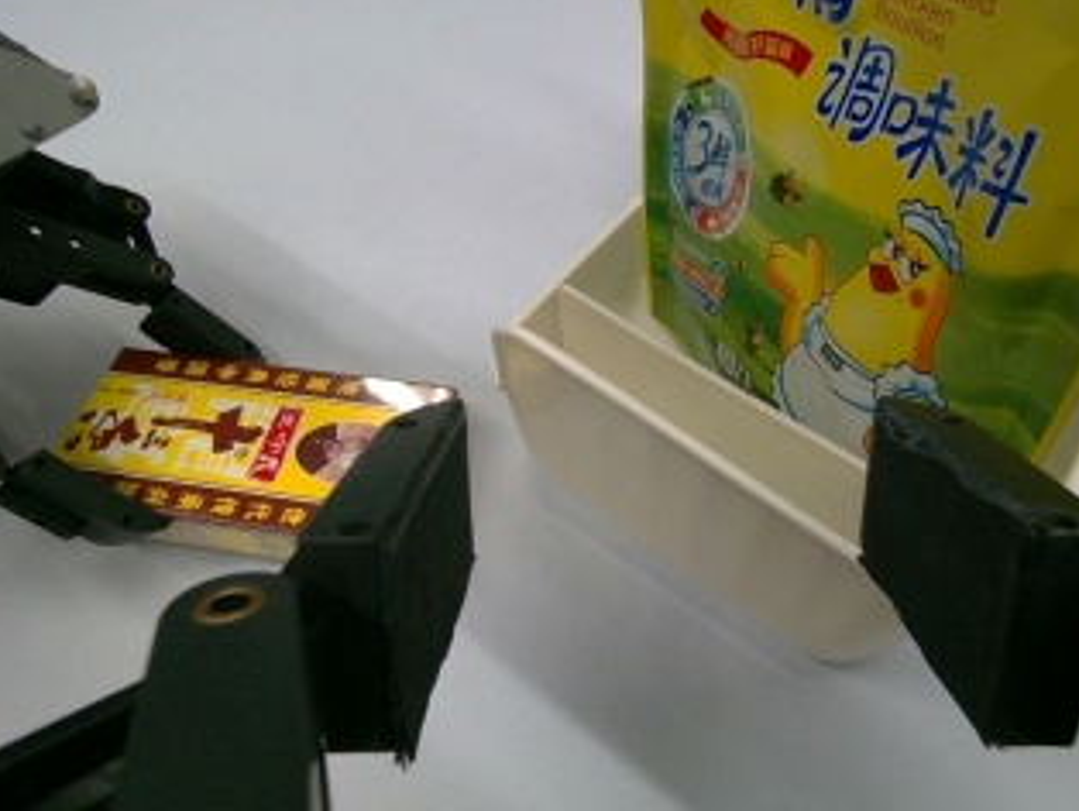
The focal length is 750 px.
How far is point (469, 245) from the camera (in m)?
0.313
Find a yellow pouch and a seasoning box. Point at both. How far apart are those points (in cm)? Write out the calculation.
Yellow pouch: pixel (908, 176), depth ≈ 14.8 cm
Seasoning box: pixel (245, 438), depth ≈ 23.5 cm
Gap across the image ≈ 18.3 cm
Depth gap = 23.5 − 14.8 = 8.7 cm
Straight-line distance = √(gap across the image² + depth gap²) = √(18.3² + 8.7²) = 20.3 cm
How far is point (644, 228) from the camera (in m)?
0.257
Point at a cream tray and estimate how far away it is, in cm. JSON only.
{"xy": [685, 503], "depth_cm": 17.9}
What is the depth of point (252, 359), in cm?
25.8
